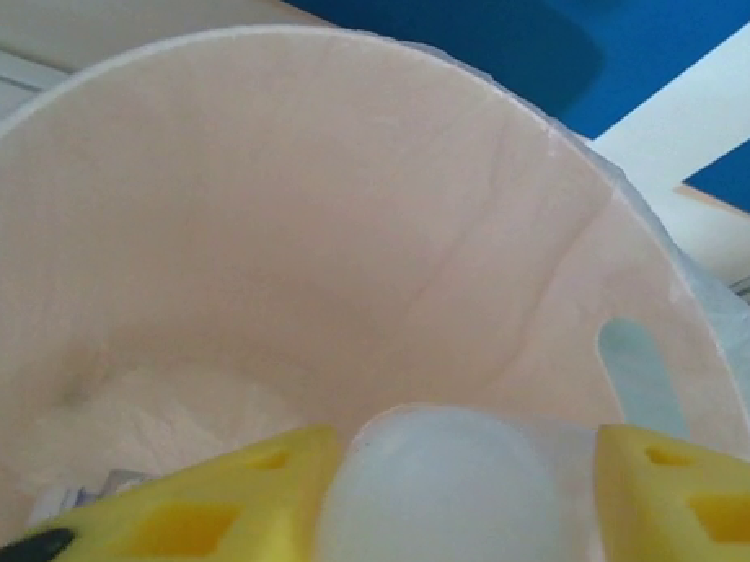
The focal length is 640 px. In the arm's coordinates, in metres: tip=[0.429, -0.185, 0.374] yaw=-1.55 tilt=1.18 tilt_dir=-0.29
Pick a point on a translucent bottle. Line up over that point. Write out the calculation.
Translucent bottle: pixel (441, 517)
Spot straight below the gripper: (466, 459)
Gap right in the picture ≈ -0.011 m
Gap up in the picture ≈ -0.011 m
Picture right, in the arm's axes = (cos(yaw), sin(yaw)) = (cos(-1.55), sin(-1.55)) = (0.021, -1.000)
Picture up, in the arm's axes = (-sin(yaw), cos(yaw)) = (1.000, 0.021)
Move = gap right · picture right + gap up · picture up = -0.011 · (0.021, -1.000) + (-0.011) · (1.000, 0.021) = (-0.011, 0.011) m
New position = tip + move = (0.429, -0.185) + (-0.011, 0.011) = (0.418, -0.174) m
Length of the move = √((-0.011)² + 0.011²) = 0.016 m
Lined up before the move (within 0.02 m)? 0.016 < 0.02, so yes
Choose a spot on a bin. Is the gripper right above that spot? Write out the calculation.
Bin: pixel (343, 206)
Spot straight below the gripper: (466, 459)
Gap right in the picture ≈ 0.033 m (measured in the arm's xy plane; from this camera angle, the point appears left of the landing spot)
Gap up in the picture ≈ 0.146 m
Picture right, in the arm's axes = (cos(yaw), sin(yaw)) = (cos(-1.55), sin(-1.55)) = (0.021, -1.000)
Picture up, in the arm's axes = (-sin(yaw), cos(yaw)) = (1.000, 0.021)
Move = gap right · picture right + gap up · picture up = 0.033 · (0.021, -1.000) + 0.146 · (1.000, 0.021) = (0.147, -0.030) m
New position = tip + move = (0.429, -0.185) + (0.147, -0.030) = (0.576, -0.215) m
Length of the move = √(0.147² + (-0.030)²) = 0.150 m
Lined up (within 0.02 m)? 0.150 ≥ 0.02, so no
